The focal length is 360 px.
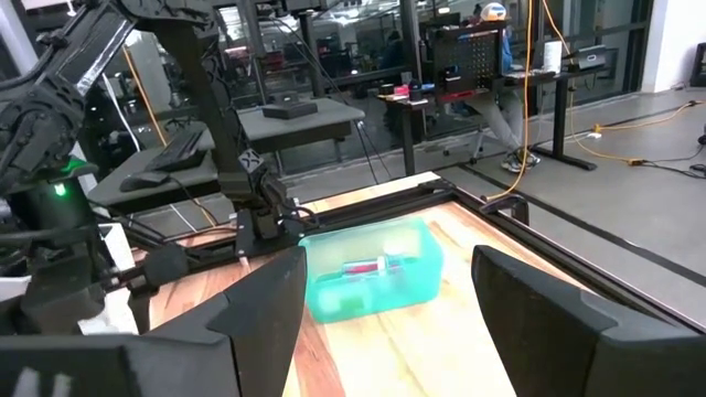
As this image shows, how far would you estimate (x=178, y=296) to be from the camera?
1.780ft

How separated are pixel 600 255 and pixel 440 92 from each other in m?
1.308

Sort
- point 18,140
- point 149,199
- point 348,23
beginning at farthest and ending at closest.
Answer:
point 348,23
point 149,199
point 18,140

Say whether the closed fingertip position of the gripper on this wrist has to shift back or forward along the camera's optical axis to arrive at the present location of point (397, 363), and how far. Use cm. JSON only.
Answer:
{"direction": "forward", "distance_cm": 26.1}

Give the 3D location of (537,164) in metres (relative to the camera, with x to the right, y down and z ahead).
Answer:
(1.512, -0.288, 3.023)

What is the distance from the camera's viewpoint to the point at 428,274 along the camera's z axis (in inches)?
17.19

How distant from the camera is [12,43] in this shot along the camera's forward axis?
2.639 meters

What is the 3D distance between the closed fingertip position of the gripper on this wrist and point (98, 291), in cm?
29.8

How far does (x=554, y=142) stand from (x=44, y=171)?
11.478ft

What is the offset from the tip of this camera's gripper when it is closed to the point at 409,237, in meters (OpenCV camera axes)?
(0.062, 0.038, 0.412)

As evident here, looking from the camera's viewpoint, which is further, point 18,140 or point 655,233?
point 655,233

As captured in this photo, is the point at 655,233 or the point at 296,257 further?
the point at 655,233

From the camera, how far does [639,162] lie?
2.727 m

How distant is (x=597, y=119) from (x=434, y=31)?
105.19 inches

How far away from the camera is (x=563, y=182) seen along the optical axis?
2635 millimetres

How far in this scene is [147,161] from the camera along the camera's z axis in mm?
1154

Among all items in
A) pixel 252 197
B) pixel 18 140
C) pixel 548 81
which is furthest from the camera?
pixel 548 81

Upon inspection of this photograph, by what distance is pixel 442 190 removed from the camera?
0.718m

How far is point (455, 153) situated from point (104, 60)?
3.444m

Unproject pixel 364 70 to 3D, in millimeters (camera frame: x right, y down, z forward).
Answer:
(41, -1270, 3512)

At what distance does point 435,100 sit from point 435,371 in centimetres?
219.1

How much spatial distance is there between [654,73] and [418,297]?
211.28 inches

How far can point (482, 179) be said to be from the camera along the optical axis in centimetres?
292.9

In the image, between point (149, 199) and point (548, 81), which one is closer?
point (149, 199)

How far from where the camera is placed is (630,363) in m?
0.051

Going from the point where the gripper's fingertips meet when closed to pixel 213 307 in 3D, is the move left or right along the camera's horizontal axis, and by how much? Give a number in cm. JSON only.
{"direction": "left", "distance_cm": 3.8}

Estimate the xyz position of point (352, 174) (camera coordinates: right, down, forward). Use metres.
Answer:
(-0.074, -0.224, 3.353)
